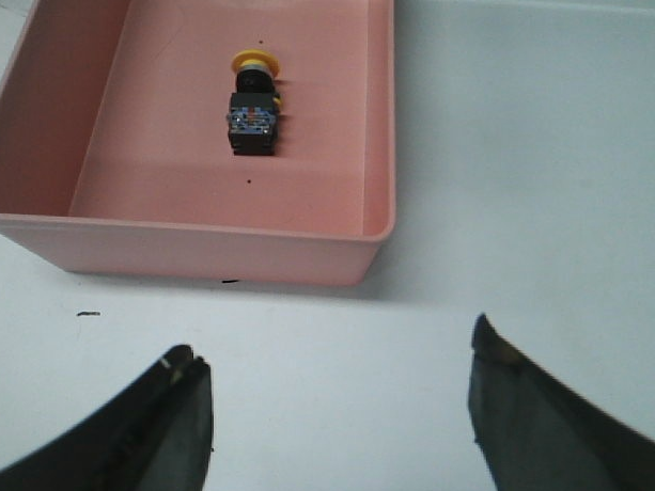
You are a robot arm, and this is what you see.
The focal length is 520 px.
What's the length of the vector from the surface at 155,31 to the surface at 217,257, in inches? Somewhere around 10.0 inches.
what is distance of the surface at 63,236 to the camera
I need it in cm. I'd estimate 30.0 centimetres.
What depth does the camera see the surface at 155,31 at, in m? Roughly 0.464 metres from the viewpoint.
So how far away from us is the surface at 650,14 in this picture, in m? Roughly 0.499 metres from the viewpoint.
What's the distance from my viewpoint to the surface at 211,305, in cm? The depth is 37.1 centimetres.
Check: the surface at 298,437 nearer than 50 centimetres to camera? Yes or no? Yes.
